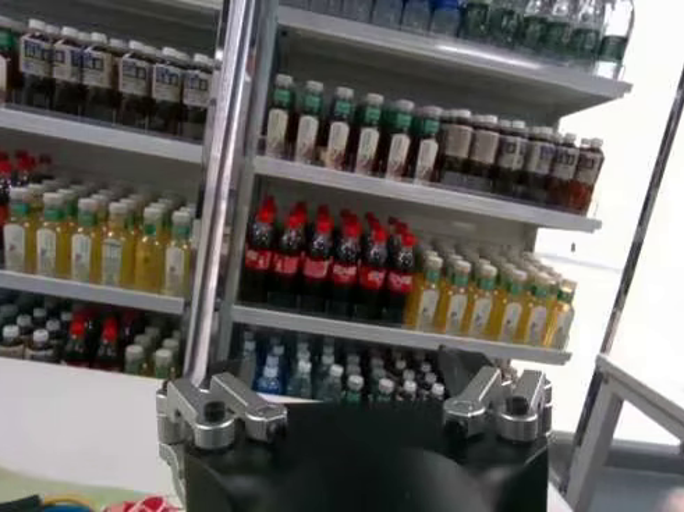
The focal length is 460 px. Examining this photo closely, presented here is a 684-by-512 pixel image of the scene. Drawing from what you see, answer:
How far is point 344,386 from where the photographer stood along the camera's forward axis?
120.1 centimetres

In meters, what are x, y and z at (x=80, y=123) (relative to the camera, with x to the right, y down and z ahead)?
(-0.581, -0.295, 1.018)

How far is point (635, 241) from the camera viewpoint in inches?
42.38

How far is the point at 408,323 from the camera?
117.7 cm

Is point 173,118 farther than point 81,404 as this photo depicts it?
Yes

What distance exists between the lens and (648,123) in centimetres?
162.3

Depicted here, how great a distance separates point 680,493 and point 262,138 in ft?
7.436

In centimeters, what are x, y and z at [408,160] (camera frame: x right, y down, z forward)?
(16.5, -23.6, 114.8)

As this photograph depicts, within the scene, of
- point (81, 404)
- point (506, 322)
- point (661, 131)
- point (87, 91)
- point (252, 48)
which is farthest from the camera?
point (661, 131)

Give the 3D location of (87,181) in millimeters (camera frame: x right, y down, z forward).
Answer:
(-740, -216, 1332)

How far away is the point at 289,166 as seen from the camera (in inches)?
41.64

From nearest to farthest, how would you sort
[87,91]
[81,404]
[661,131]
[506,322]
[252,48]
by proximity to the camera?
[81,404], [252,48], [87,91], [506,322], [661,131]

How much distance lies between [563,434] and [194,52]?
1909 mm

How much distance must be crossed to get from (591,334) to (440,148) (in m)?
1.125

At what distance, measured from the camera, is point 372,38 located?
1.068 metres

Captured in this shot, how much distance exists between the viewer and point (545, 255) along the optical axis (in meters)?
1.516

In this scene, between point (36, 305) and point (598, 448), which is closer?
point (598, 448)

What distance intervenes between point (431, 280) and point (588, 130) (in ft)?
3.018

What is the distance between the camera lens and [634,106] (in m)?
1.608

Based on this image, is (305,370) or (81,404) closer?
(81,404)

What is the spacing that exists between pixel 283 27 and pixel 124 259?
2.140ft

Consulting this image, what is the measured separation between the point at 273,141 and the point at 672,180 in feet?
5.025

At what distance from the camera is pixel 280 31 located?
1.096 meters
